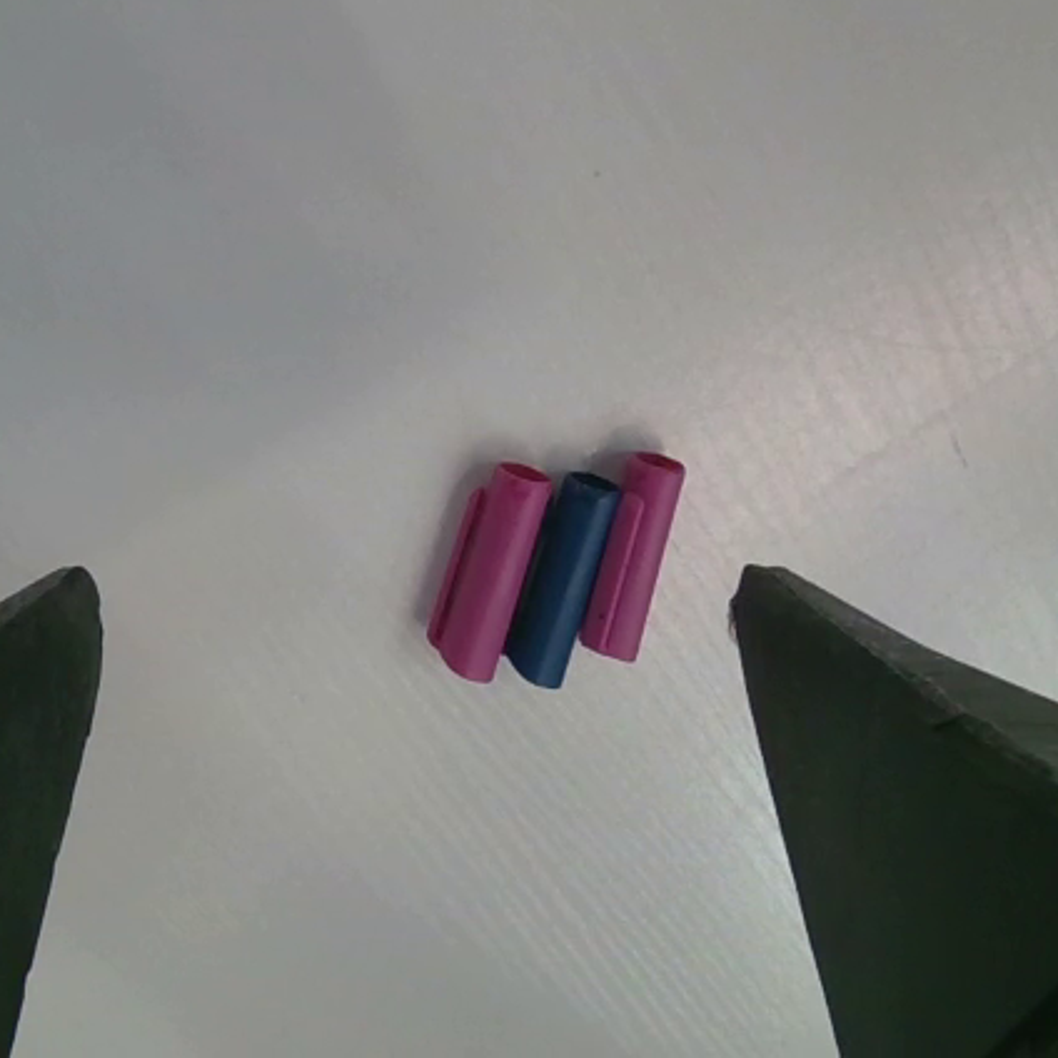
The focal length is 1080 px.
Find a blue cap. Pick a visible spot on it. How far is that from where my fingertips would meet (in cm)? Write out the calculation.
Where the fingertips would meet: at (421, 591), depth ≈ 14.9 cm
Blue cap: at (585, 507), depth ≈ 19.9 cm
Forward = object depth − fingertip depth = 19.9 − 14.9 = 5.0 cm
Right of the fingertips ≈ 3.0 cm
Down from the fingertips ≈ -0.9 cm
Distance = √(forward² + right² + down²) = √(5.0² + 3.0² + (-0.9)²) = 5.9 cm
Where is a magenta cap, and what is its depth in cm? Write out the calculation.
Pixel: (502, 515)
Opposite edges: (455, 669), (519, 465)
Apparent span = √((519 − 455)² + (669 − 465)²) = 214 px
Real span ≈ 4.1 cm
Depth = focal length × real span / apparent span = 1080 × 4.1 / 214 = 20.7 cm
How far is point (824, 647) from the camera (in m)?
0.12
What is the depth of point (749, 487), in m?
0.21
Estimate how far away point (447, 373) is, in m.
0.20
